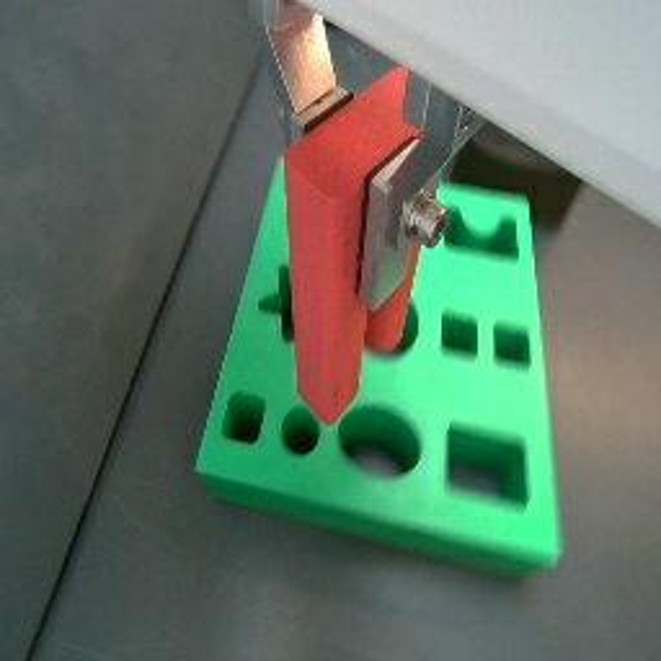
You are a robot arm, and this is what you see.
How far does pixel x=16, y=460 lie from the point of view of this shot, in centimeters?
It's about 26.6 cm away.
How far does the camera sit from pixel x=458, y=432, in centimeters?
It's roughly 28.1 cm from the lens.
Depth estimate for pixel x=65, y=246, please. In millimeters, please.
310 mm from the camera.
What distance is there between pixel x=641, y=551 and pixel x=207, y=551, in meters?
Approximately 0.312 m.
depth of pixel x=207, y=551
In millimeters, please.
Pixel x=207, y=551 sits about 289 mm away.
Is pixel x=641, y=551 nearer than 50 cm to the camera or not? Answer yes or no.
Yes
